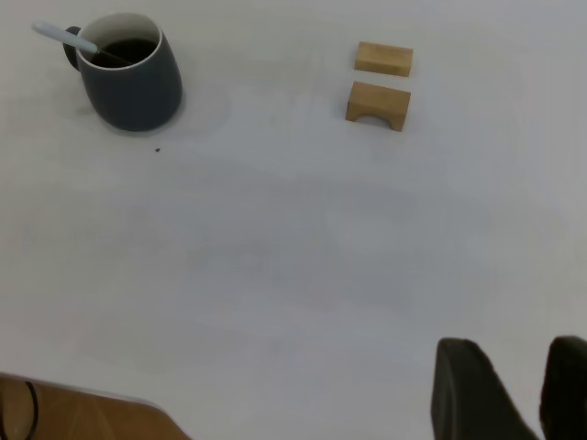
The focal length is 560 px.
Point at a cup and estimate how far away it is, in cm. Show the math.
Location: (129, 87)
Endpoints: (86, 91), (170, 49)
Span in the image = √((170 − 86)² + (91 − 49)²) = 94 px
True span ≈ 8.8 cm
Distance from the camera = focal length × true span / span in the image = 560 × 8.8 / 94 = 52.4 cm
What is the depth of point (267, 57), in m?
0.626
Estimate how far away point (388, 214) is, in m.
0.530
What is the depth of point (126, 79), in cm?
50.8
